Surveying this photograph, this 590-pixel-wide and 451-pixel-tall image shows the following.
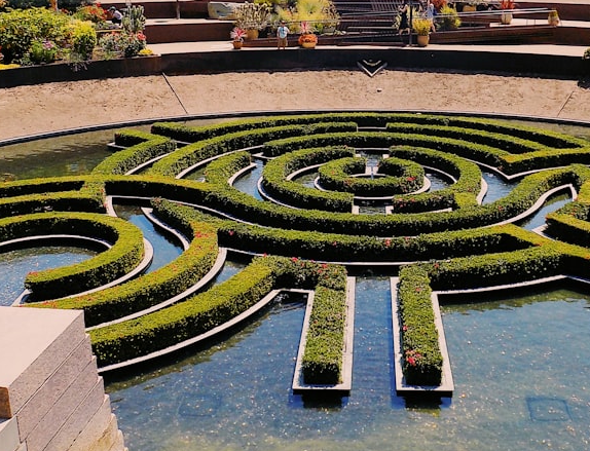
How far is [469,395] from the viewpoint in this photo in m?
13.1

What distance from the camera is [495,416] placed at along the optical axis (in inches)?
491

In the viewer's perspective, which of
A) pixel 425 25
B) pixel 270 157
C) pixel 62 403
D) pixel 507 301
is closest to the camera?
pixel 62 403

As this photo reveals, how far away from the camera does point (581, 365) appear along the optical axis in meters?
13.8

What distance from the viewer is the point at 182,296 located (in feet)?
55.1

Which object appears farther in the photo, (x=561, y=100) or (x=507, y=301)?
(x=561, y=100)

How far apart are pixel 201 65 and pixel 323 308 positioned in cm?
2562

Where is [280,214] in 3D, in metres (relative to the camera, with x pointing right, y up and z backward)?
(-0.38, 0.31, -19.98)

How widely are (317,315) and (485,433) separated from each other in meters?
4.40

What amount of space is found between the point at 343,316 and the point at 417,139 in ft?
44.8

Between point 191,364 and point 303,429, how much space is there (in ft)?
10.3

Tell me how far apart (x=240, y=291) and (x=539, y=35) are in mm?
33742

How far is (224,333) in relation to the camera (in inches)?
613

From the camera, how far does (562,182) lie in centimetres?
2349

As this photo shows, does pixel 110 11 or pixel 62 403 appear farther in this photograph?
pixel 110 11

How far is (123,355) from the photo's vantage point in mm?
14443

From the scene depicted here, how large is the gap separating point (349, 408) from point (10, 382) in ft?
20.2

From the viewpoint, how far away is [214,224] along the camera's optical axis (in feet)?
65.3

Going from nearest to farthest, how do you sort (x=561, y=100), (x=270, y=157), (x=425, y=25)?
(x=270, y=157)
(x=561, y=100)
(x=425, y=25)

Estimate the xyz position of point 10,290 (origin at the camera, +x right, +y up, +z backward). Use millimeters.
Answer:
(-6652, -1515, -18047)

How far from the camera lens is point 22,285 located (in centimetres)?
1829

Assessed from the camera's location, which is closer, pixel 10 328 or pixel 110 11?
pixel 10 328

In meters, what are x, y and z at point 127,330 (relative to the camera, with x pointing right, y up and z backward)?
(-3.20, -2.02, -14.58)
